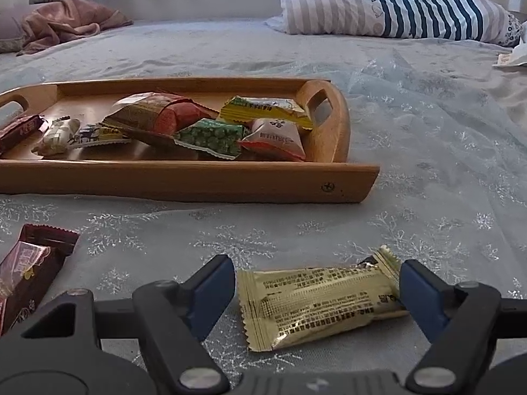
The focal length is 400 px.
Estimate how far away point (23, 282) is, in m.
0.137
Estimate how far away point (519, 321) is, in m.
0.079
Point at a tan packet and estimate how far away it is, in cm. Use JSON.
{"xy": [286, 308], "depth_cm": 15.1}
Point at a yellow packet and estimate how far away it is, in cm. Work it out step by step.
Position in the image: (244, 109)
Edges: (222, 107), (307, 115)
Apparent size = √((307 - 222)² + (115 - 107)²) = 85 px
Actual size ≈ 7.1 cm
Depth = focal length × actual size / apparent size = 400 × 7.1 / 85 = 33.4 cm
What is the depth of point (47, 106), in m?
0.392
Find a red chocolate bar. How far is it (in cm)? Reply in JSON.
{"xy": [17, 286], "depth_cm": 13.3}
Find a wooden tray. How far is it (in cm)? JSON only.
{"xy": [134, 170], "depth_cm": 22.9}
